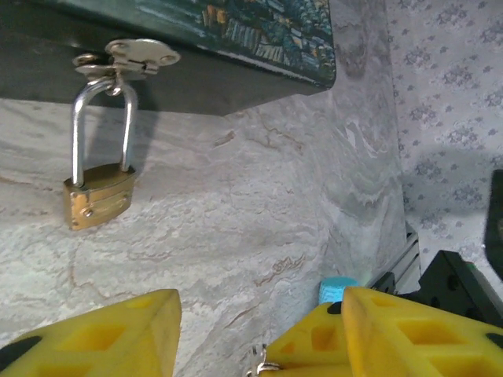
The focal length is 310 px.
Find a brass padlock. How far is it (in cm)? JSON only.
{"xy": [98, 192], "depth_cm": 13.0}
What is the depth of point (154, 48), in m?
0.089
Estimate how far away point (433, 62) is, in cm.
61.2
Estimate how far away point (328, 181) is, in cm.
35.0
